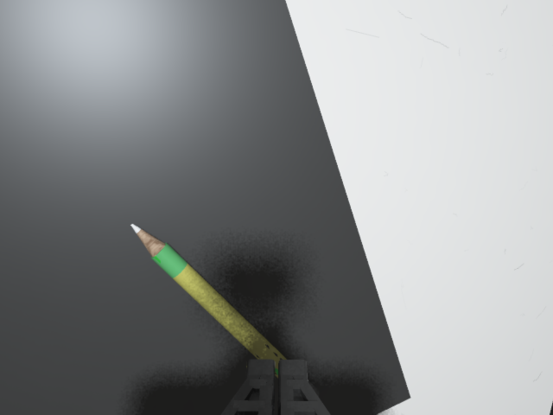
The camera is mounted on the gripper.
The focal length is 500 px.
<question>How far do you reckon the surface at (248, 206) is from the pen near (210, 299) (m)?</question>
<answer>0.051 m</answer>
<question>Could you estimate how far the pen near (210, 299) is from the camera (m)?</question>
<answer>0.250 m</answer>
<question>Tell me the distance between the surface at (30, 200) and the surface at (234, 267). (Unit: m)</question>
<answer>0.103 m</answer>
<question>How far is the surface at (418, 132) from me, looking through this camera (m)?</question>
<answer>0.273 m</answer>
